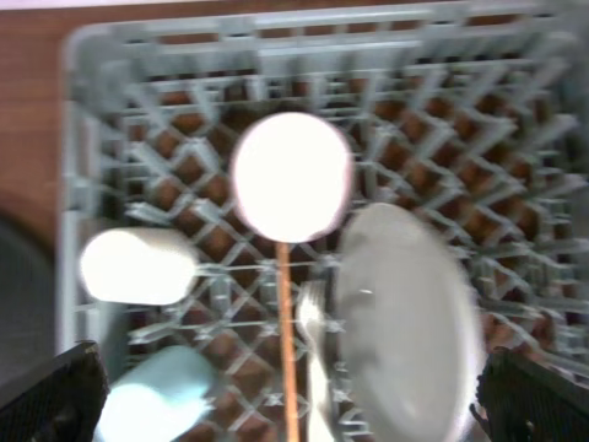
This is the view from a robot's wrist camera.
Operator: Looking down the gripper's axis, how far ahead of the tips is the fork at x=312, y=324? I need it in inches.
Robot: 9.3 inches
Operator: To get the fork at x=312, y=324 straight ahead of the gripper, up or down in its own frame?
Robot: Down
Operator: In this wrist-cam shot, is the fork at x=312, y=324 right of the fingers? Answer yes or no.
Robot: Yes
